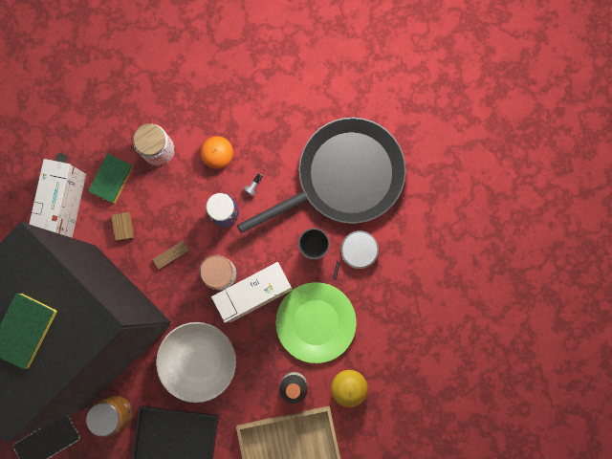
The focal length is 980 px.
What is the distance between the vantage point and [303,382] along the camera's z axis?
208.1 cm

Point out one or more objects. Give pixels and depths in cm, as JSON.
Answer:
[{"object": "box", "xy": [251, 293], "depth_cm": 201.0}, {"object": "plate", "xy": [316, 322], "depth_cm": 220.9}]

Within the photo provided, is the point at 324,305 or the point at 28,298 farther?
the point at 324,305

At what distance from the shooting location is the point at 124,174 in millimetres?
2214

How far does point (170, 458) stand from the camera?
2.19 m

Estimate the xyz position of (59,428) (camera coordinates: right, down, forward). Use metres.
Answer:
(-0.549, 0.445, 2.185)

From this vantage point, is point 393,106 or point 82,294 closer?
point 82,294

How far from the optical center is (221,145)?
2.18 meters

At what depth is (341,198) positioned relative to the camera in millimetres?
2233

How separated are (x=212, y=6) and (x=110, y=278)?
27.91 inches

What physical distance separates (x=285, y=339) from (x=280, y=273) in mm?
241

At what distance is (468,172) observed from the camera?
224.2cm

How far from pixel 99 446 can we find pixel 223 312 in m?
0.47

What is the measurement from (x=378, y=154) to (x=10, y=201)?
84.5 centimetres

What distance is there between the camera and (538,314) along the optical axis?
7.267 ft

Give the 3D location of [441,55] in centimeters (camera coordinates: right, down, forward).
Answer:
(31.3, -40.1, 226.5)

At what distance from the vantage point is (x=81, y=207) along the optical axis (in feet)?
7.33
